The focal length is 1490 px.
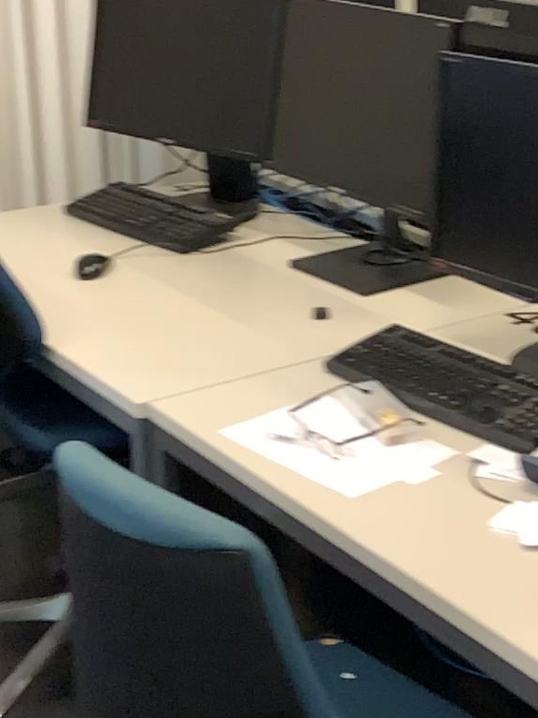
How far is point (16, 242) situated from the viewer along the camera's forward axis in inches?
122

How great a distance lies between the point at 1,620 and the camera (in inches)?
121

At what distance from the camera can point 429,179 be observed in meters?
2.47

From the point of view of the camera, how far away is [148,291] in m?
2.78

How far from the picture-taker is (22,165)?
3635 millimetres

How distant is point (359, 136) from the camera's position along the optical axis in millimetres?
2746

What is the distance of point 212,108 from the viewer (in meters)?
3.11

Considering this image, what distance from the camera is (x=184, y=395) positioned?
231 centimetres
